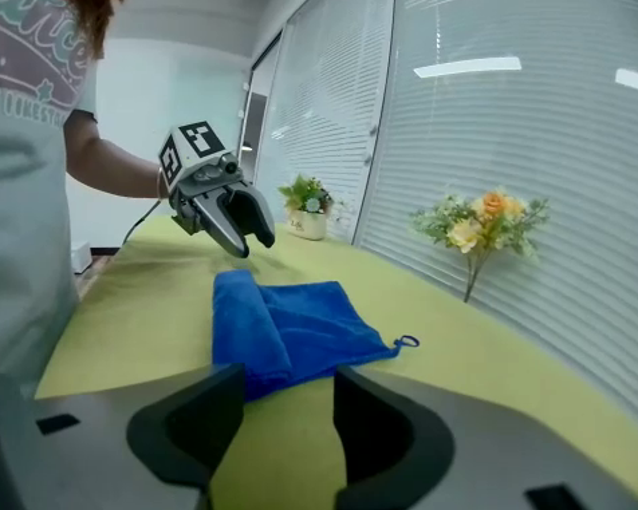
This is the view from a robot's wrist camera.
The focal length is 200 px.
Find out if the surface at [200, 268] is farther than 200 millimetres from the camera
yep

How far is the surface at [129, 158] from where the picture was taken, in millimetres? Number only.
234

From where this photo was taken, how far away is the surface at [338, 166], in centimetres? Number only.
74.8

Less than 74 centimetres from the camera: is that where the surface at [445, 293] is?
yep

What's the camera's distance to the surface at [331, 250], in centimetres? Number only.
53.4

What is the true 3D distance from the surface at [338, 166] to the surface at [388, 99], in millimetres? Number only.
289

